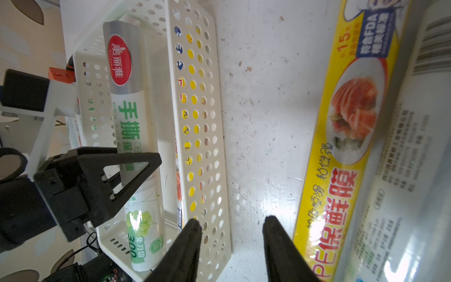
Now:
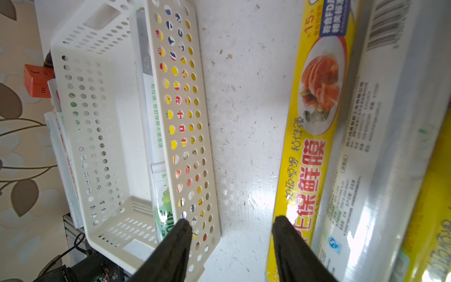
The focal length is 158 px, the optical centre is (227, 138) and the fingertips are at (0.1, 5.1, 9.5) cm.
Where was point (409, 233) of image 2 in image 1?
out of view
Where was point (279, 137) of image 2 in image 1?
[300, 158]
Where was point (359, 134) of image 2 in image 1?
[400, 170]
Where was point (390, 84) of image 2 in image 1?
[442, 117]
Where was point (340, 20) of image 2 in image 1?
[382, 40]
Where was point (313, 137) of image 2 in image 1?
[343, 166]
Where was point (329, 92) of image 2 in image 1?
[364, 118]
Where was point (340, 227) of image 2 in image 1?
[373, 271]
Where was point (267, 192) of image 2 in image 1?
[283, 214]
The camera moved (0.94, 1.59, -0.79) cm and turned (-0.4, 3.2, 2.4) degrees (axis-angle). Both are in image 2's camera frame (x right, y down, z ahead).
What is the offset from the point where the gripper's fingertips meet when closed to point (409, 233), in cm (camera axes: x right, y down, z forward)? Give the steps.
Same point in image 1: out of view, so can't triangulate
Depth by eye: about 11.4 cm
Right of the camera: about 13.1 cm
Down from the camera: about 6.4 cm
Offset = (right, down, depth) - fingertips = (13.1, 6.4, 11.4) - (0.1, 5.1, 9.5) = (13.0, 1.3, 1.9) cm
Between the fingers? no
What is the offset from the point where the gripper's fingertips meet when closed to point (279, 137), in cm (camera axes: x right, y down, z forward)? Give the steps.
Same point in image 1: (300, 158)
Lens distortion: small, but non-square pixels can throw off triangulation
Depth by eye: about 17.7 cm
Right of the camera = (x - centre x) * depth / focal length = (279 - 227) * 17.7 / 158 = 5.8 cm
Down from the camera = (y - centre y) * depth / focal length = (137 - 138) * 17.7 / 158 = -0.1 cm
Offset = (right, down, depth) - fingertips = (5.8, -0.1, 17.7) - (0.1, 5.1, 9.5) = (5.7, -5.2, 8.2) cm
Between the fingers? no
